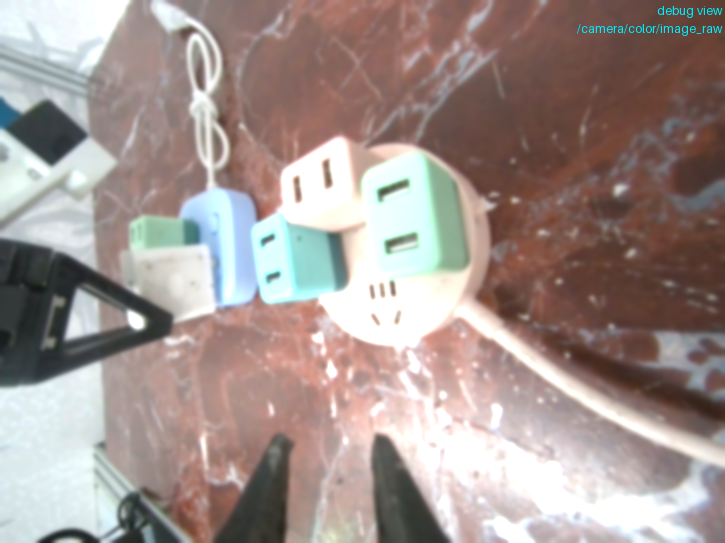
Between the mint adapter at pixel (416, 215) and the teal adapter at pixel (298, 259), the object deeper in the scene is the teal adapter.
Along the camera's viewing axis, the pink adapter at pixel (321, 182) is 13.0 cm out.
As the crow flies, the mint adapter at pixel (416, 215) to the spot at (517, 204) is 7.9 cm.
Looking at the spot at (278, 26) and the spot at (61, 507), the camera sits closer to the spot at (278, 26).
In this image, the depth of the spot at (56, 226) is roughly 56.0 cm.
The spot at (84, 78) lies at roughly 58.9 cm from the camera.
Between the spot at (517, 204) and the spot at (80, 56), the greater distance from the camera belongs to the spot at (80, 56).
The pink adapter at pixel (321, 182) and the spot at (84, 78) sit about 81.7 cm from each other.
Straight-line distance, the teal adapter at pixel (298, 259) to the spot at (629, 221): 14.0 cm.
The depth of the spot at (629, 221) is 13.9 cm.
